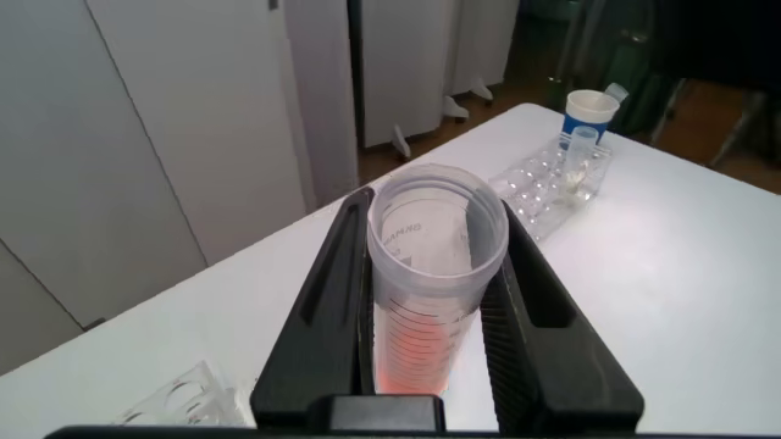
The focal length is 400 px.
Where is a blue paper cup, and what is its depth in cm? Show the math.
Pixel: (592, 107)
Endpoints: (566, 112), (610, 119)
Span in the image = √((610 − 566)² + (119 − 112)²) = 45 px
True span ≈ 6.7 cm
Depth = focal length × true span / span in the image = 400 × 6.7 / 45 = 59.6 cm
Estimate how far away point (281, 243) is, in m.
0.52
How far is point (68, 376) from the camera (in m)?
0.39
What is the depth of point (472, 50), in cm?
215.9
